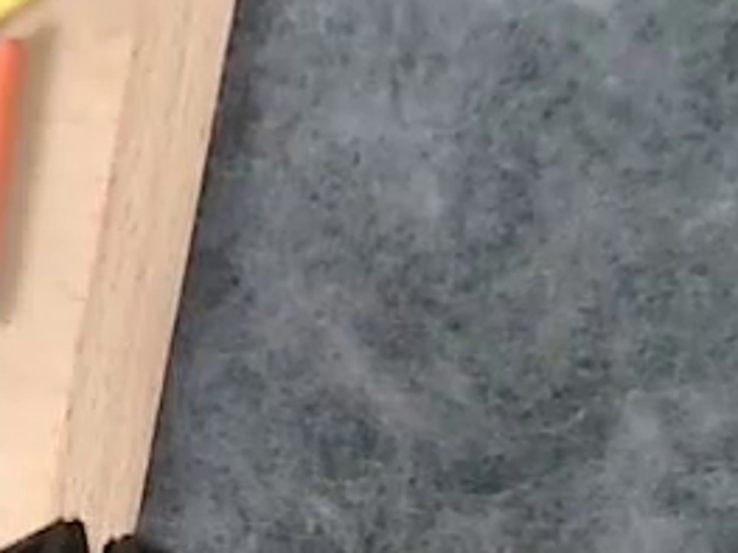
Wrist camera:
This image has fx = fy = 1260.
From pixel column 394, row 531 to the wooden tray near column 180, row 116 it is 0.060m.
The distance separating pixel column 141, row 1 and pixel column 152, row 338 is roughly 0.040m.
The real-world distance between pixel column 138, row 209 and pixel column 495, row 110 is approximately 0.045m.
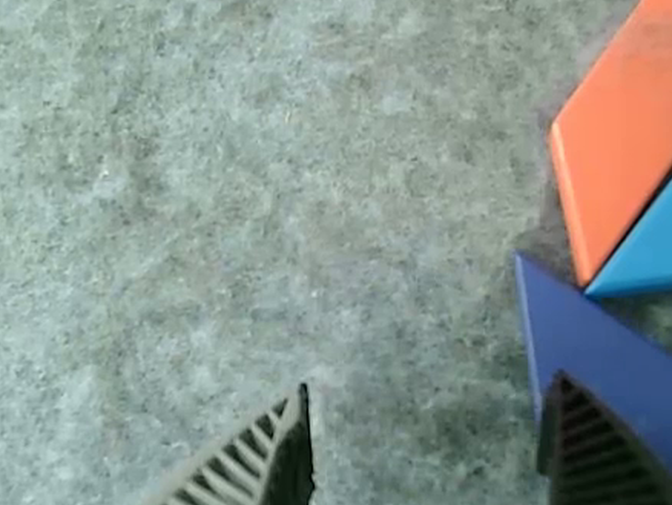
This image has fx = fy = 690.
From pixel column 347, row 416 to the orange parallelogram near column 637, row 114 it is 0.089m.
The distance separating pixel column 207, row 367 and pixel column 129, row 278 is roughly 0.033m.
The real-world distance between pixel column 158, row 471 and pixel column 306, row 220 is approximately 0.068m.
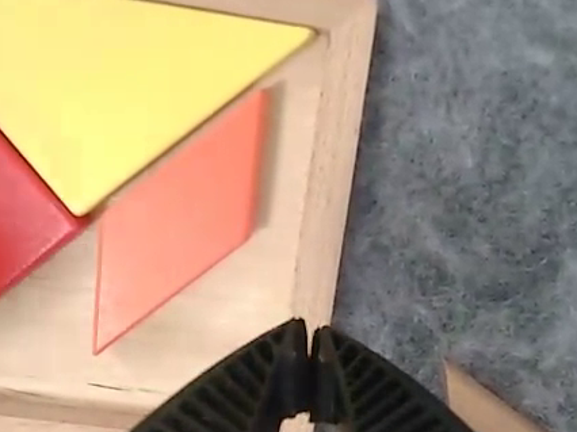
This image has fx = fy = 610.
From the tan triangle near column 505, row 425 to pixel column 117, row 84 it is 0.131m.
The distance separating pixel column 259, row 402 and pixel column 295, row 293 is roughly 0.056m.
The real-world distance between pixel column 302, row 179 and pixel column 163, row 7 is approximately 0.052m.
